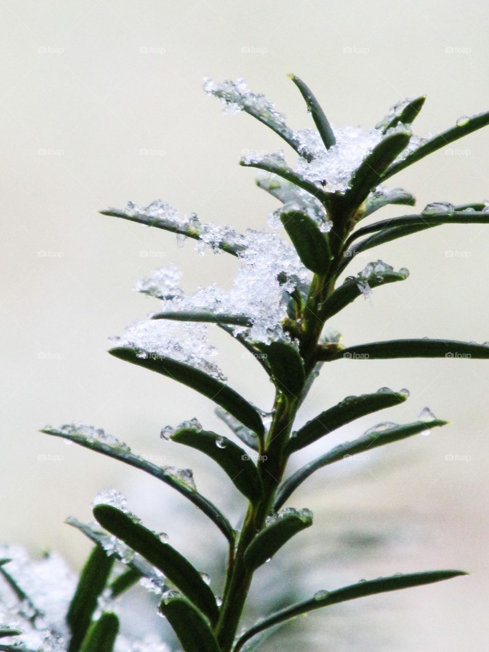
length the dark green leaf at (155, 472) please
In centimeters, please.
~2.2 centimeters.
Report the depth value at the dark green leaf at (155, 472). In centimeters, please.
~9.4 centimeters.
